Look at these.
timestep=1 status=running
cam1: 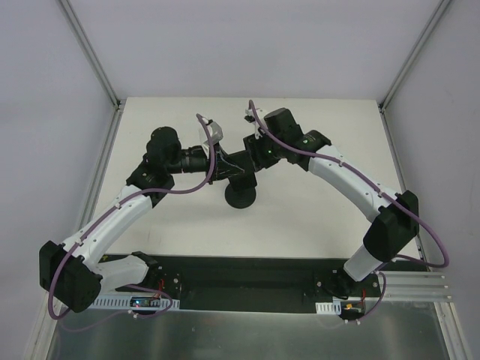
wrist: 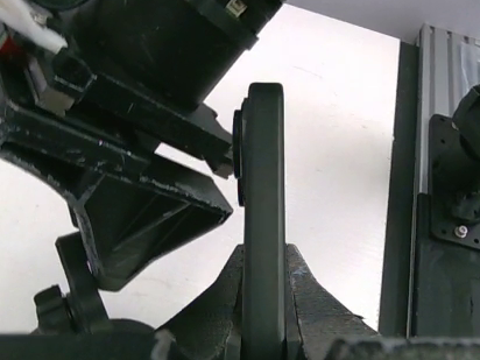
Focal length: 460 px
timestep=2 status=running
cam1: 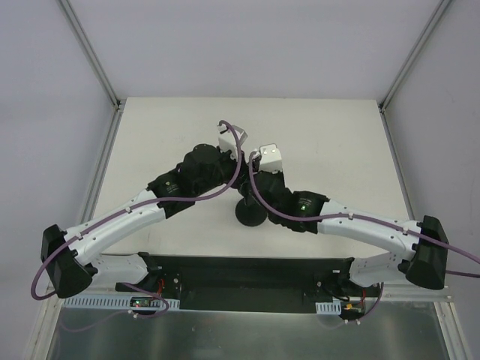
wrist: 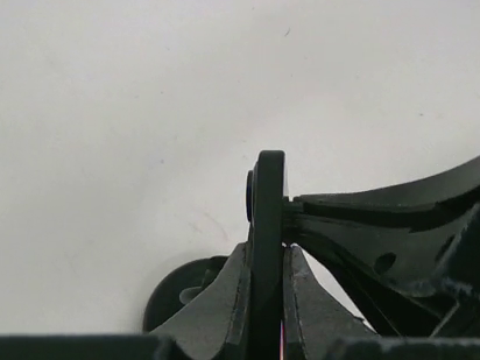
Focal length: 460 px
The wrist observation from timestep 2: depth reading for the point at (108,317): 0.365 metres.
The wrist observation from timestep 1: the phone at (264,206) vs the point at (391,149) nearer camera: The phone at (264,206).
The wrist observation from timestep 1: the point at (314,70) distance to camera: 0.634 metres.
